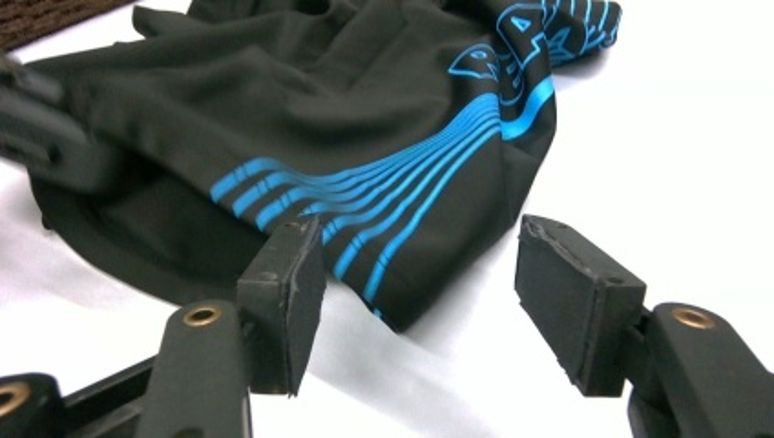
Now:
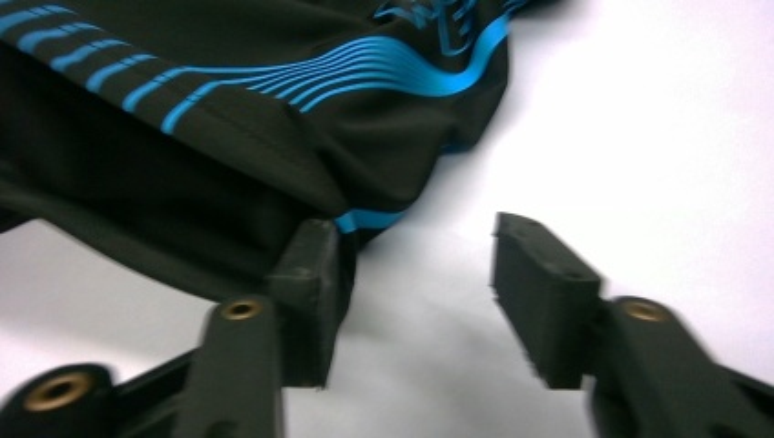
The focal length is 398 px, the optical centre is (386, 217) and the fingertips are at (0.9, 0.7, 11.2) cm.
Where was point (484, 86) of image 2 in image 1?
[536, 134]
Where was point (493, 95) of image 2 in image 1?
[544, 143]
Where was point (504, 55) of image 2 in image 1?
[553, 109]
